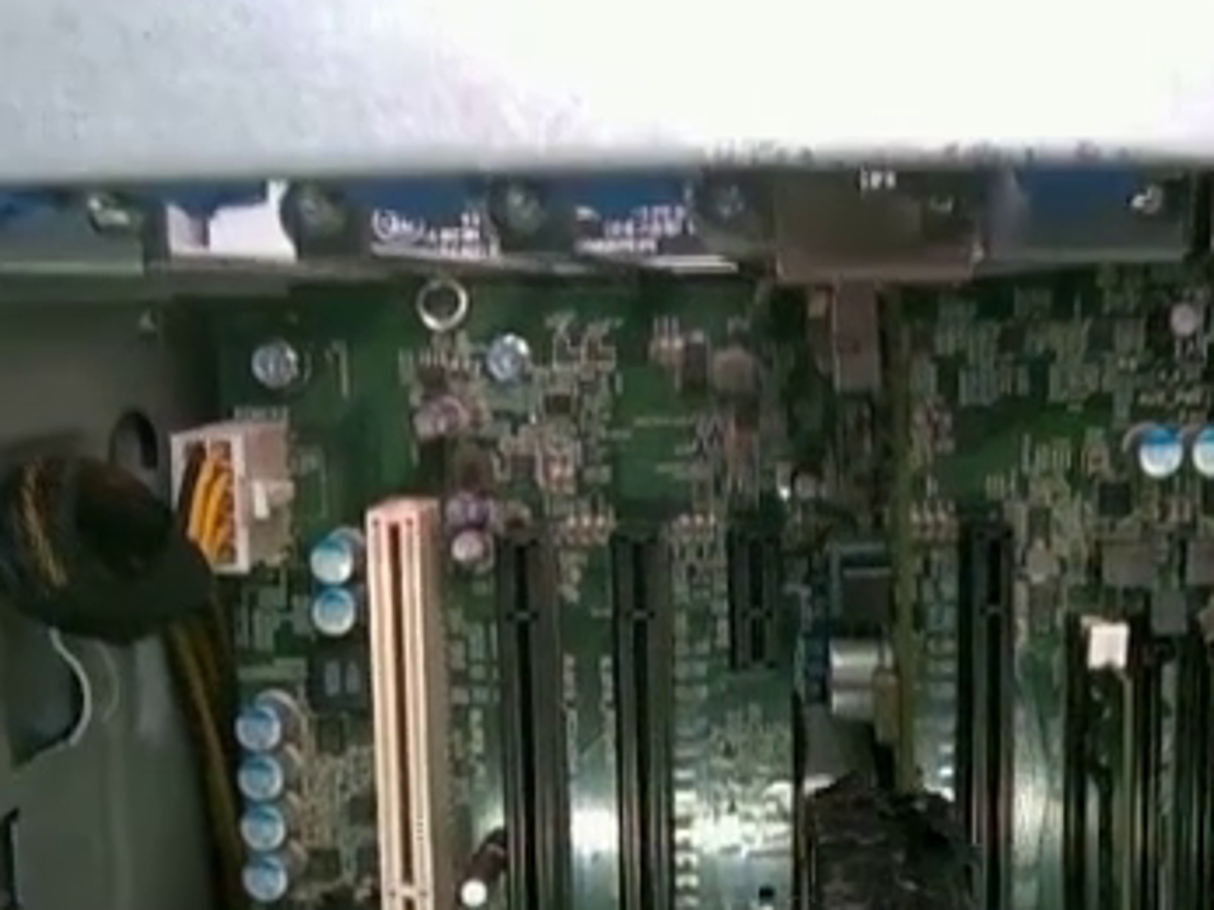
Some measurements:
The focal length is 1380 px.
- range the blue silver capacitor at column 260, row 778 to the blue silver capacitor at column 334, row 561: 4.1 cm.
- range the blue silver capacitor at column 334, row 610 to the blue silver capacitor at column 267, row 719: 2.3 cm.
